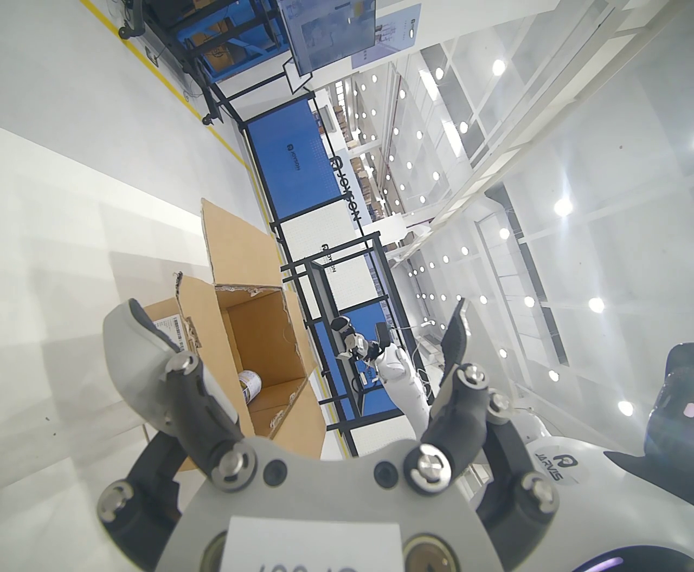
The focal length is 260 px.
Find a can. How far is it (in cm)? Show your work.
Location: (251, 384)
Endpoints: (247, 370), (254, 397)
Apparent span = √((254 - 247)² + (397 - 370)²) = 28 px
Real span ≈ 5.8 cm
Distance from the camera = focal length × real span / apparent span = 260 × 5.8 / 28 = 53.9 cm
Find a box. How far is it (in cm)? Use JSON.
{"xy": [254, 325], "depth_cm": 64.1}
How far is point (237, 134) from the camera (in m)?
3.31
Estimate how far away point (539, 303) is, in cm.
449.6
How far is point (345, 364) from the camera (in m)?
1.26
